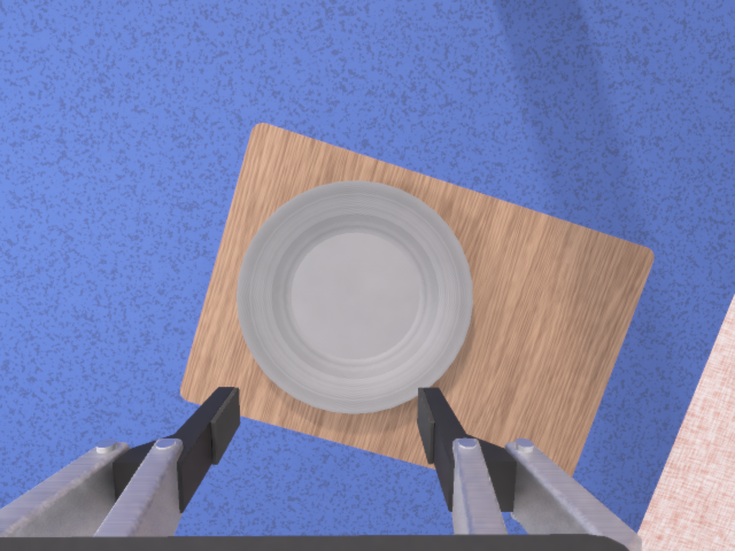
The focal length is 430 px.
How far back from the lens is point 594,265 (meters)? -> ~0.415 meters
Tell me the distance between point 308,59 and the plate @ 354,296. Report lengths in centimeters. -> ~21.8 centimeters
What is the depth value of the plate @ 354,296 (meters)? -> ~0.405 meters
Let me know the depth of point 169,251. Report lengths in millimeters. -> ~398 millimeters
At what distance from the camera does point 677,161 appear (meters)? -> ~0.407 meters
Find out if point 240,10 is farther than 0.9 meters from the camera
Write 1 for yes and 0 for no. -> 0
